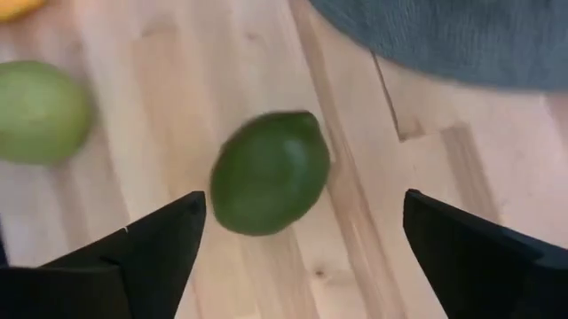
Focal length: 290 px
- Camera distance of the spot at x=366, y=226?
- Somewhere near 19 cm.
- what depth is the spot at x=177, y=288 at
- I'd estimate 8 cm.
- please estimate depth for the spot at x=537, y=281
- About 6 cm.
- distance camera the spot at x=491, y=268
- It's roughly 7 cm from the lens.
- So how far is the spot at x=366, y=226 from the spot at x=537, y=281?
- Roughly 13 cm in a straight line.
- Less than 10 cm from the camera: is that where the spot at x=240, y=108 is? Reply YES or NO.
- NO
